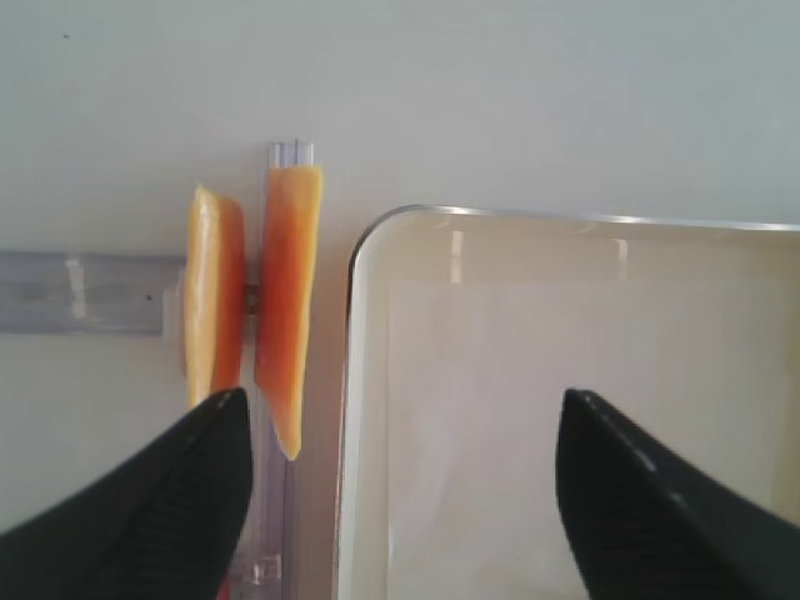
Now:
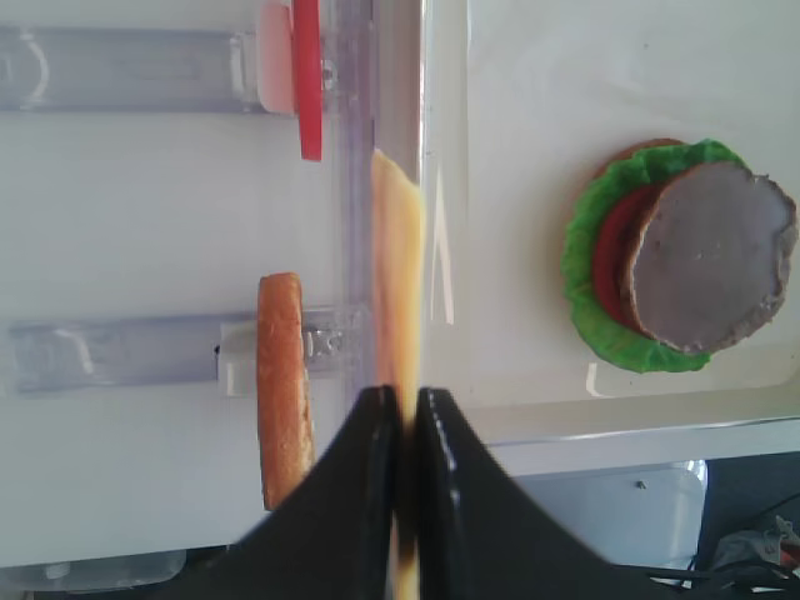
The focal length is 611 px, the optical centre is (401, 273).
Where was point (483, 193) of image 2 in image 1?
out of view
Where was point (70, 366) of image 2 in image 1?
out of view
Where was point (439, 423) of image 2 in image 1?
on the gripper
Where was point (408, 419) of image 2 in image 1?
on the gripper
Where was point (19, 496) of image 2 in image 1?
out of view
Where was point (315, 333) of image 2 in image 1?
out of view
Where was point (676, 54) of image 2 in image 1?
hidden
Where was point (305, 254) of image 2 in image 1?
out of view
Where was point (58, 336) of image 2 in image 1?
out of view
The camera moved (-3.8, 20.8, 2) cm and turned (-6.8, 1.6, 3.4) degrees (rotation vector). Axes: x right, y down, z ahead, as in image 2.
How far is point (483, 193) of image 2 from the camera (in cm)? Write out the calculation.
In image 1: out of view, so can't triangulate
Estimated depth ≈ 30.7 cm
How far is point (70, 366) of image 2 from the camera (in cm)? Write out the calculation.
In image 1: out of view, so can't triangulate
Estimated depth ≈ 28.8 cm
